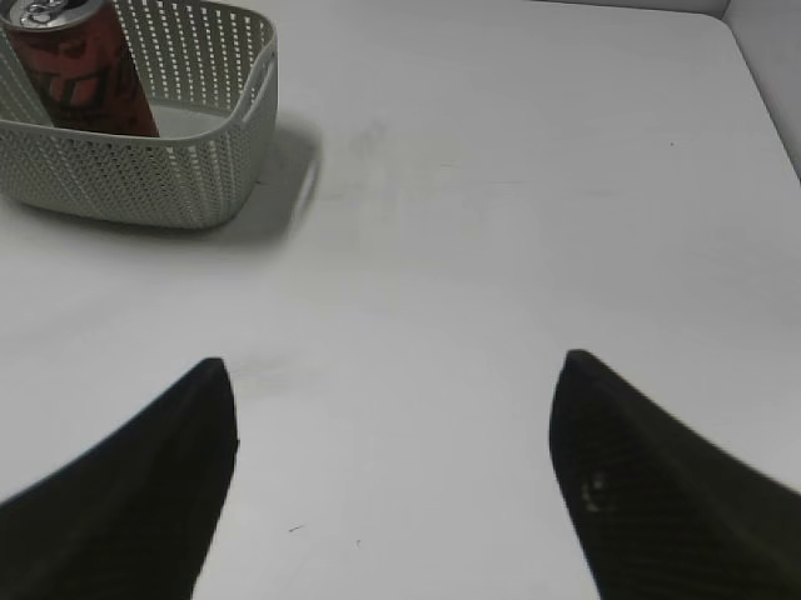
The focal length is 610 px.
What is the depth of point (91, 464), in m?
0.080
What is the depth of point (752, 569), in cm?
6.2
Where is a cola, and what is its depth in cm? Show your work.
Location: (81, 63)
Opposite edges: (33, 87), (131, 53)
Span in the image = sqrt((131 - 33)^2 + (87 - 53)^2) = 104 px
Physical span ≈ 5.7 cm
Depth = focal length * physical span / span in the image = 610 * 5.7 / 104 = 33.4 cm
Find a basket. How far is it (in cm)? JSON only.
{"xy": [152, 175], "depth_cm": 34.5}
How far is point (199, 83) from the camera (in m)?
0.468
